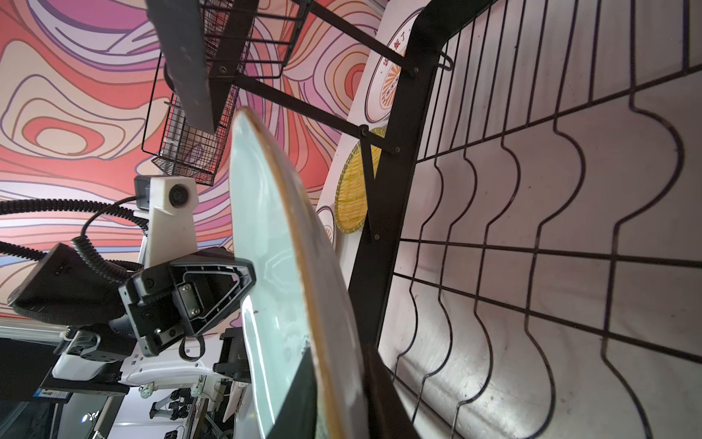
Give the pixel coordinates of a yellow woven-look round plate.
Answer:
[353, 190]

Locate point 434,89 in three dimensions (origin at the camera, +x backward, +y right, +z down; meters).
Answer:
(-0.306, 0.122, -0.152)

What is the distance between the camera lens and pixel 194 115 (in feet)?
0.528

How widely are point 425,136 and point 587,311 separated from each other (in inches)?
8.39

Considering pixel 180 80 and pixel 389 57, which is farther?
pixel 389 57

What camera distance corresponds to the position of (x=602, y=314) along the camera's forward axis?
134 millimetres

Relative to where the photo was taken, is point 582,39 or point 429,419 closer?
point 582,39

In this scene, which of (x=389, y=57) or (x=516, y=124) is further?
(x=389, y=57)

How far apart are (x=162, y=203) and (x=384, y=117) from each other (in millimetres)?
362

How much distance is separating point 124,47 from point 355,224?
0.614m

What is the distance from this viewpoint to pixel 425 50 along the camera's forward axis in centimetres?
29.9

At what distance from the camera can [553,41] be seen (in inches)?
7.20

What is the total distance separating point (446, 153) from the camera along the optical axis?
0.256m

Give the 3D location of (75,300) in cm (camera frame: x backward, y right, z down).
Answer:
(-21.9, -23.3, 6.8)

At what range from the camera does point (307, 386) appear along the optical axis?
70mm

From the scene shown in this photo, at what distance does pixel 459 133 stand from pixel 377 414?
0.250 meters

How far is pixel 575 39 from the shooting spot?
0.170m

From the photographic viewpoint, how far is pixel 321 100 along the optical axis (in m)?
0.683
